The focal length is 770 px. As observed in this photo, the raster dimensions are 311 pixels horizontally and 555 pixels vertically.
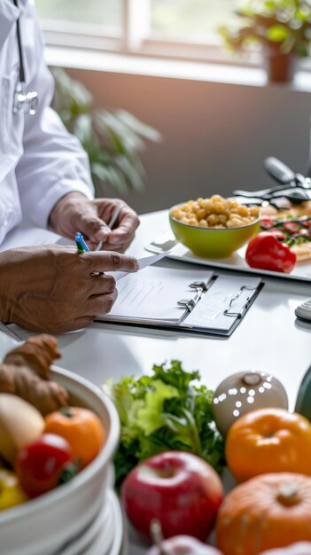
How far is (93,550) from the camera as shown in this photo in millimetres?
630

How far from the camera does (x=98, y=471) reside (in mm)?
592

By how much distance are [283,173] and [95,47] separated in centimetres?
200

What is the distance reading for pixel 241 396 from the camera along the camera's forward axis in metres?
0.86

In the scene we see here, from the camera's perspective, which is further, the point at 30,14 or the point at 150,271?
the point at 30,14

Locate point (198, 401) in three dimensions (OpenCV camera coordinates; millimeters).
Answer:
(49, 141, 879)

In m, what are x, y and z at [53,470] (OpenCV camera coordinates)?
(-0.08, 0.14, 0.58)

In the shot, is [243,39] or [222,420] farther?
[243,39]

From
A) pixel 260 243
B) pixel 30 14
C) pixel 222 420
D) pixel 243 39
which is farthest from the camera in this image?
pixel 243 39

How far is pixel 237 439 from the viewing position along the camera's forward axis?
2.50 feet

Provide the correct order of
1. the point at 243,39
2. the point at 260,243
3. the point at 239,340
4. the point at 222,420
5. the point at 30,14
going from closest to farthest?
the point at 222,420 → the point at 239,340 → the point at 260,243 → the point at 30,14 → the point at 243,39

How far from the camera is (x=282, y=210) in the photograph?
66.2 inches

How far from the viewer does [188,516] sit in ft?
2.21

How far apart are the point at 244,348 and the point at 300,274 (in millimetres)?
321

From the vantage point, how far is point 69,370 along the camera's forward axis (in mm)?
1090

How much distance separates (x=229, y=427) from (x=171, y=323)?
0.38 m

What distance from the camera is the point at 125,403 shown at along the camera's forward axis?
0.84 meters

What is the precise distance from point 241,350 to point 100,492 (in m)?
0.56

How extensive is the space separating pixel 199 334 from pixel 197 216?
1.26 feet

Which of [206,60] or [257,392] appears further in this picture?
[206,60]

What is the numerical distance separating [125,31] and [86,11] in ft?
0.93

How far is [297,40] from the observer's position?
9.90ft

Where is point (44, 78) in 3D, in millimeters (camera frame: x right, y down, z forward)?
(-261, -469, 1818)
